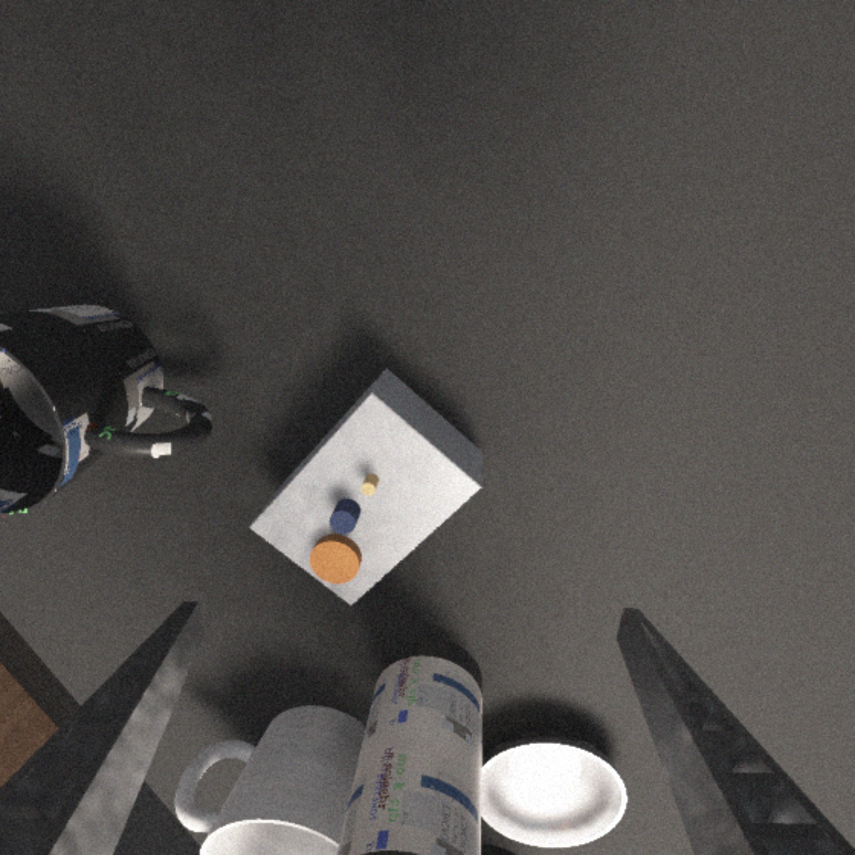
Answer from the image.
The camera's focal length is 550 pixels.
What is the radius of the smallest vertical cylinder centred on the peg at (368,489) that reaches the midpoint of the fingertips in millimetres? 41 mm.
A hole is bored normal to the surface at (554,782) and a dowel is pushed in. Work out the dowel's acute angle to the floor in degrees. 88°.
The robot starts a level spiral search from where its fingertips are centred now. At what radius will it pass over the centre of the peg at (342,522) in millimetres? 60 mm.
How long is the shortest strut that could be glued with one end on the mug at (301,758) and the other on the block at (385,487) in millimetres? 112 mm.
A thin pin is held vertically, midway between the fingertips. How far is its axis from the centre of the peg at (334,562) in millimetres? 83 mm.
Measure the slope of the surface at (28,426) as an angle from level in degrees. 85°.
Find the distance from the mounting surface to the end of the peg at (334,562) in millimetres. 6 mm.
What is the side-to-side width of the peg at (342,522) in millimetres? 12 mm.
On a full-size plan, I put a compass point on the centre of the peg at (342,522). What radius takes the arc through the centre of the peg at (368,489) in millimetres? 20 mm.
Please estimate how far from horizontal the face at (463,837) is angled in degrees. 90°.
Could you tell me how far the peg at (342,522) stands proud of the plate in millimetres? 11 mm.
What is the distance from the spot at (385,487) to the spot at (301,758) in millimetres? 183 mm.
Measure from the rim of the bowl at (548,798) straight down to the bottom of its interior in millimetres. 21 mm.
